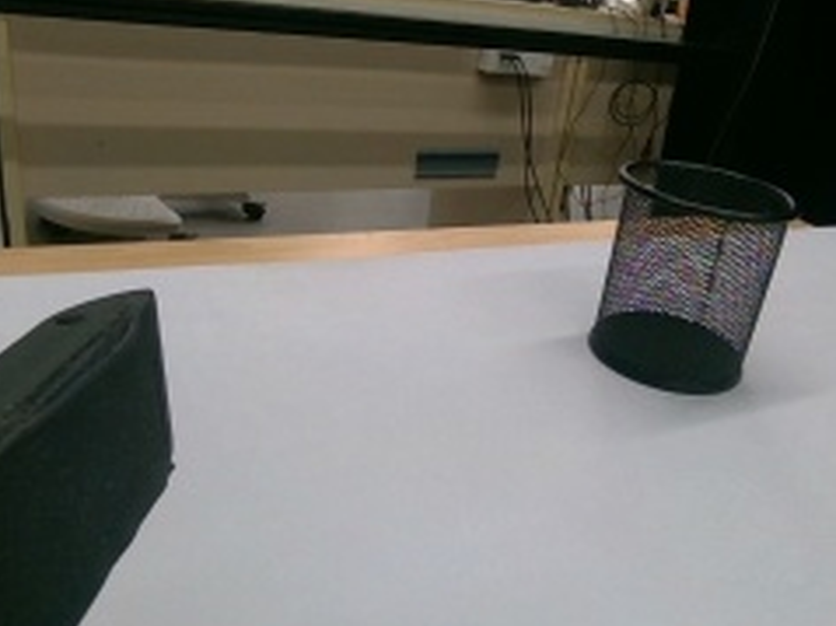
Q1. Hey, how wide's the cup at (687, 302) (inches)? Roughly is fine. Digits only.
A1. 3

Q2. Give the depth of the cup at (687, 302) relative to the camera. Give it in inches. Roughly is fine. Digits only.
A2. 14

